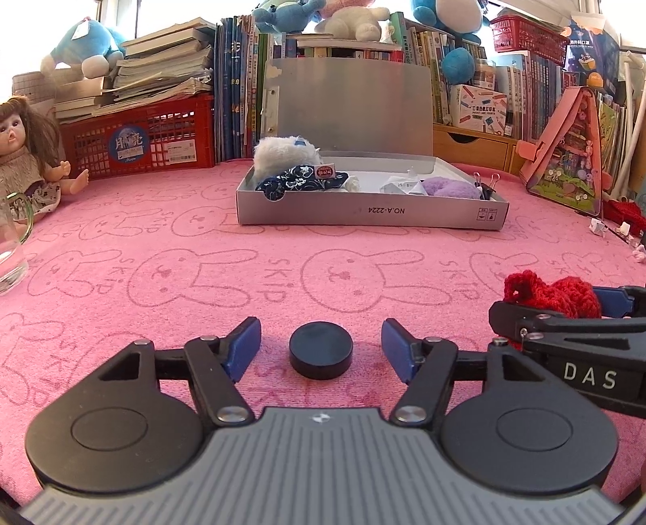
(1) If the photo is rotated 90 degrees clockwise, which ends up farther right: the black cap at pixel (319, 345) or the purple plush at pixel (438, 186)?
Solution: the purple plush
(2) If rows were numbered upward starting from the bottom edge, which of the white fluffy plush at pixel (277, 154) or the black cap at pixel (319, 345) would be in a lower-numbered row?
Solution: the black cap
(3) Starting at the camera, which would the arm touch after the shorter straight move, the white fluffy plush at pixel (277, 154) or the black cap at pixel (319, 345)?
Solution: the black cap
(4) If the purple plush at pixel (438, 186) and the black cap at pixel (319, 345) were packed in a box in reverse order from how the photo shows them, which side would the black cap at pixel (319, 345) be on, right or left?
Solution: right
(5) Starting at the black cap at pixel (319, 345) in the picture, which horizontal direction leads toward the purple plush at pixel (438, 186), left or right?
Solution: right
